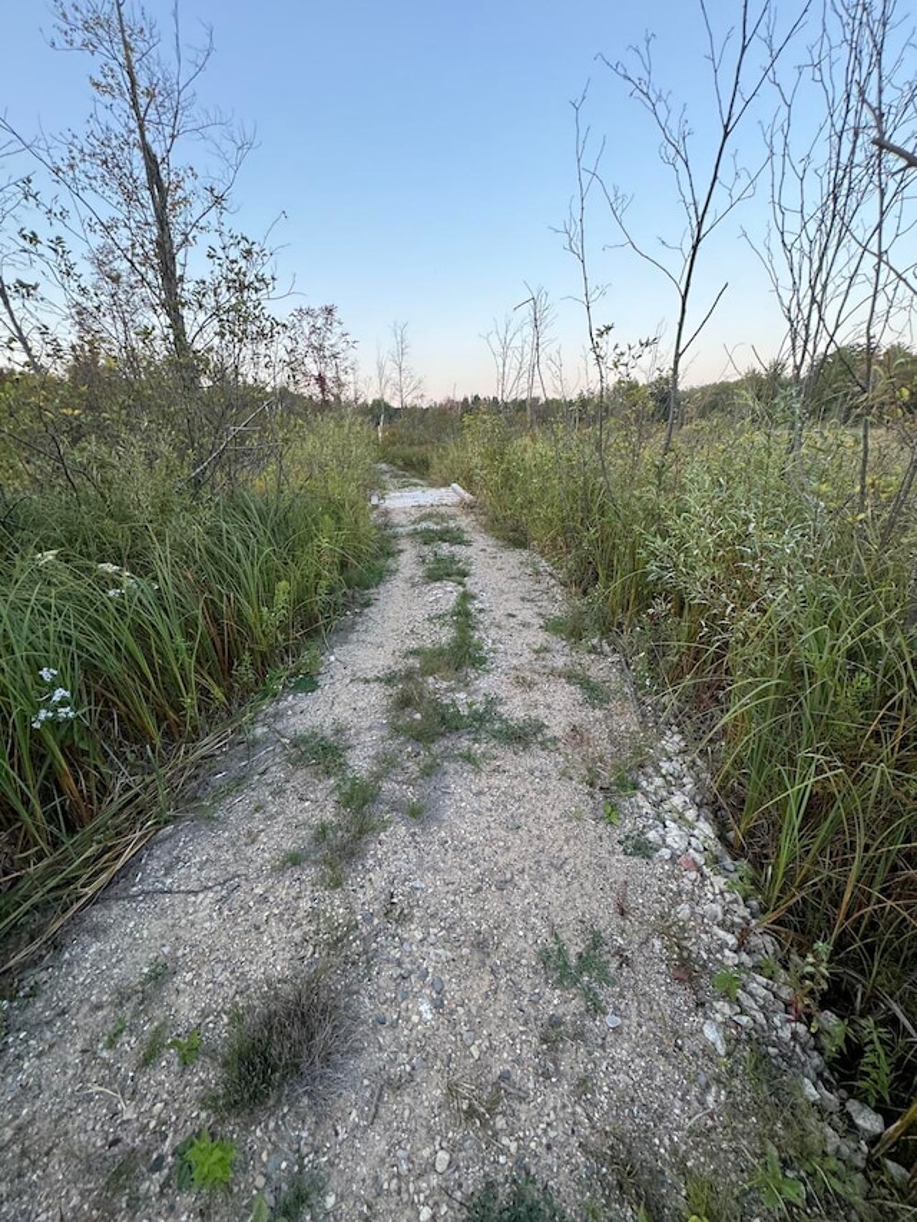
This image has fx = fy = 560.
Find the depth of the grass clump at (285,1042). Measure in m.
1.02 metres.
